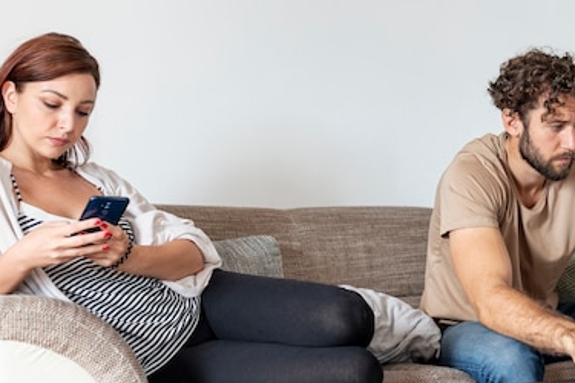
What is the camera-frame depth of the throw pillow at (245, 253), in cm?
298.4
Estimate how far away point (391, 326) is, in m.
2.74
